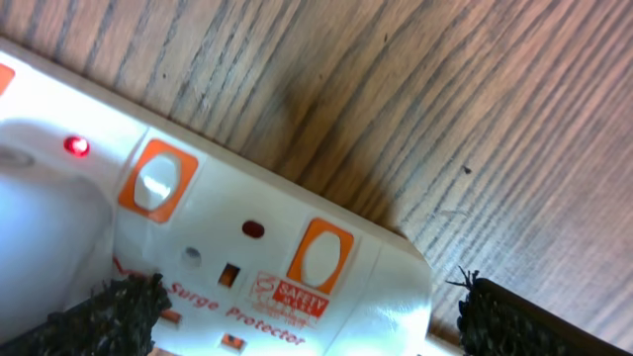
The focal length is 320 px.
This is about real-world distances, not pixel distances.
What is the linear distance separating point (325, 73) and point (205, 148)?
4.8 cm

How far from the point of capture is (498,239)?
128 mm

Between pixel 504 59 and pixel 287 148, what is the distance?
0.08 metres

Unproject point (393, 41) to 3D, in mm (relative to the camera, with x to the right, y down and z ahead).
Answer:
(27, -46, 109)

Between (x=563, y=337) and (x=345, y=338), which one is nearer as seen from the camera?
(x=563, y=337)

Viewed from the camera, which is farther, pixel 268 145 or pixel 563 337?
pixel 268 145

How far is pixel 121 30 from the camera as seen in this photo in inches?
4.08

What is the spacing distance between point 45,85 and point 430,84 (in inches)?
4.65

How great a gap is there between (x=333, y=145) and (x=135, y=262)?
0.242 feet

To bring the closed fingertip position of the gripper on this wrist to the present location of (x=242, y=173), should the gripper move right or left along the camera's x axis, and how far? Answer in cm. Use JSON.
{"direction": "left", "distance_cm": 2.2}

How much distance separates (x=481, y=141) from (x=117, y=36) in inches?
5.17

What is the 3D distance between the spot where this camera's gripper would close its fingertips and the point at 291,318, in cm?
1.5

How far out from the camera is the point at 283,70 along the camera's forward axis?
0.11 meters

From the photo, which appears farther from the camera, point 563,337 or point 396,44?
point 396,44

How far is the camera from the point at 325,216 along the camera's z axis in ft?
0.34

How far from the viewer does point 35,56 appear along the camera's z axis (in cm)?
9.9

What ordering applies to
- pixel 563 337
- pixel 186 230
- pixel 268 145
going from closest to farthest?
pixel 563 337 → pixel 186 230 → pixel 268 145

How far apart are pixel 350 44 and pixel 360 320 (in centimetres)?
9.2

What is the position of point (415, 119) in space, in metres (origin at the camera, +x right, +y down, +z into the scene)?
(0.037, -0.021, 0.115)

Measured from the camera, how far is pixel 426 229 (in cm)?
12.6

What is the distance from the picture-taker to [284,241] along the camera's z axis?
0.325ft

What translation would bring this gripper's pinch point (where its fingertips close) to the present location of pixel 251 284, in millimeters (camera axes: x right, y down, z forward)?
(-19, -1, 5)

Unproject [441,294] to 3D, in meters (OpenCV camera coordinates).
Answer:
(0.053, 0.049, 0.133)

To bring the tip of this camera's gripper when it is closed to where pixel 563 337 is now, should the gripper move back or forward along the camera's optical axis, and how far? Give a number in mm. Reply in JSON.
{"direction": "back", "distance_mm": 34}

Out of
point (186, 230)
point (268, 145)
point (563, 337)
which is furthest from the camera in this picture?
point (268, 145)

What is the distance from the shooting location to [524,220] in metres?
0.13

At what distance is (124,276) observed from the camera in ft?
0.32
